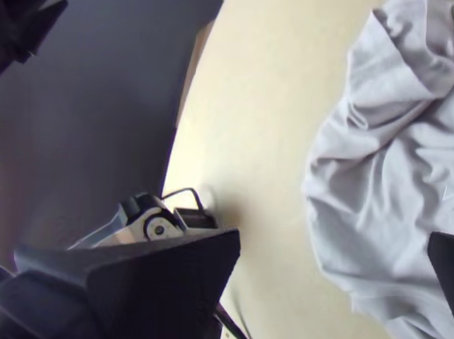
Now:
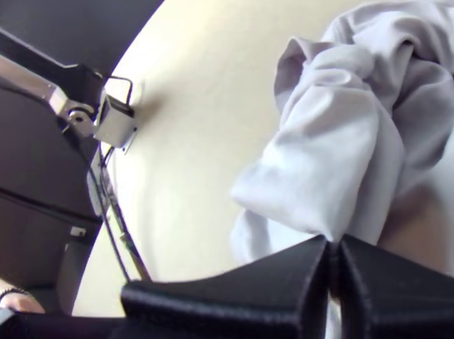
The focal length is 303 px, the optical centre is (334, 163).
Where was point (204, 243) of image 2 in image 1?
out of view
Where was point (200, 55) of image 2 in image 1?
[272, 146]
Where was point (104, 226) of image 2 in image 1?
out of view
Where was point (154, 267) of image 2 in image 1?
out of view
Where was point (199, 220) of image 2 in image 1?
out of view
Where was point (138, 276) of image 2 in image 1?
out of view
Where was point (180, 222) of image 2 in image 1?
out of view
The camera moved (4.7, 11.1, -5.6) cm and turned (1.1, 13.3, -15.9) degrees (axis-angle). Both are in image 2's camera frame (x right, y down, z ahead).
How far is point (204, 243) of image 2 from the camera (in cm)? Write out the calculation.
Match in image 1: out of view, so can't triangulate
Depth ≈ 27.6 cm
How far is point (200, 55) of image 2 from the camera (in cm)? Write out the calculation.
Match in image 1: (272, 146)
Lens distortion: too large to triangulate
Depth ≈ 38.3 cm
